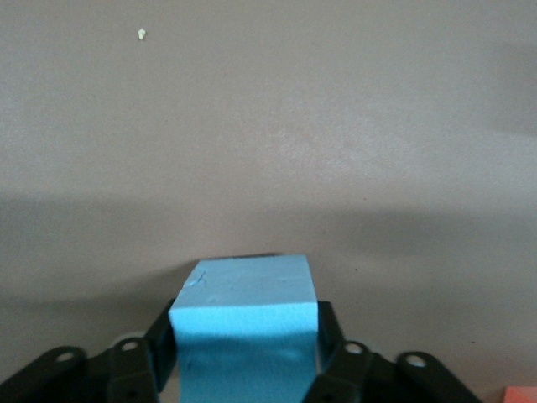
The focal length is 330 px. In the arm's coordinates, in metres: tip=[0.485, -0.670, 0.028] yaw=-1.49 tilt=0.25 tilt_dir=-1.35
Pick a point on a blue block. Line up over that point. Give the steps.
Blue block: pixel (243, 312)
Spot straight below the gripper: (250, 328)
Gap right in the picture ~ -0.009 m
Gap up in the picture ~ 0.023 m
Picture right, in the arm's axes = (cos(yaw), sin(yaw)) = (cos(-1.49), sin(-1.49)) = (0.081, -0.997)
Picture up, in the arm's axes = (-sin(yaw), cos(yaw)) = (0.997, 0.081)
Move = gap right * picture right + gap up * picture up = -0.009 * (0.081, -0.997) + 0.023 * (0.997, 0.081) = (0.022, 0.011) m
New position = tip + move = (0.485, -0.670) + (0.022, 0.011) = (0.507, -0.659) m
Distance to move = sqrt(0.022**2 + 0.011**2) = 0.025 m
Already lined up (within 0.02 m)? 0.025 >= 0.02, so no
